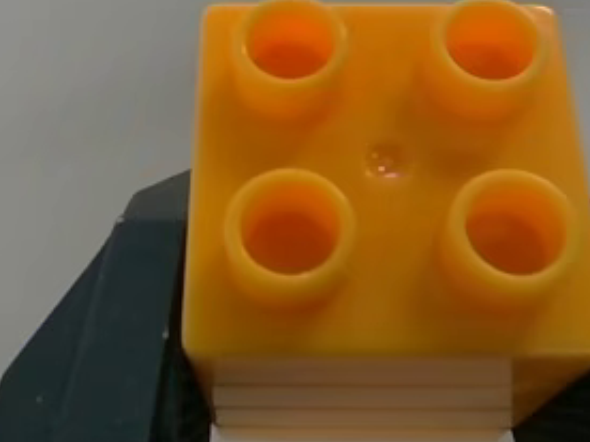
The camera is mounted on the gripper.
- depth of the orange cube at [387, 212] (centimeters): 7
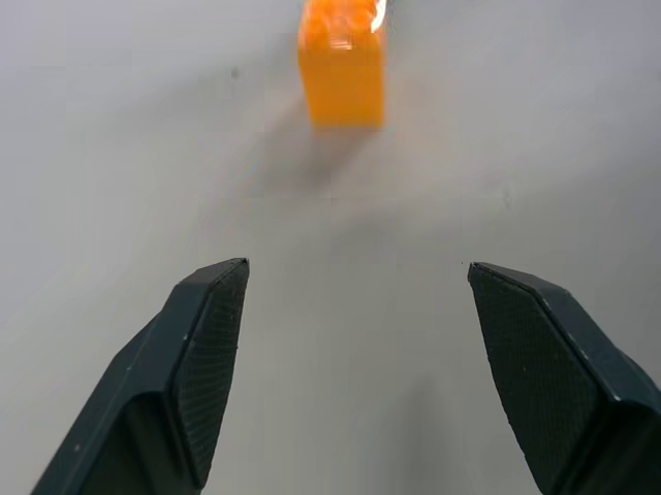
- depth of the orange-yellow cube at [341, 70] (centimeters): 16
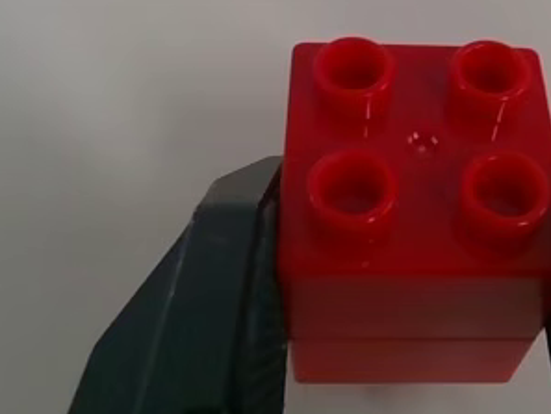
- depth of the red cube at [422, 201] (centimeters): 8
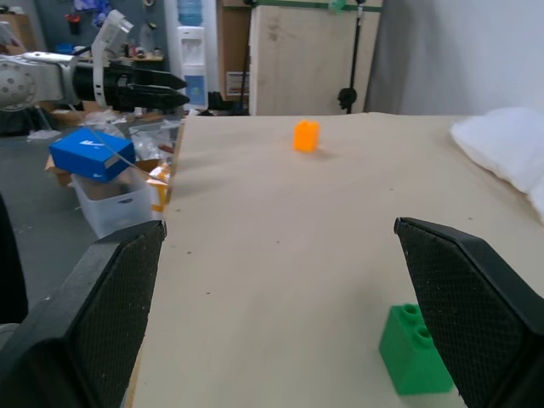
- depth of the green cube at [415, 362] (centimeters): 18
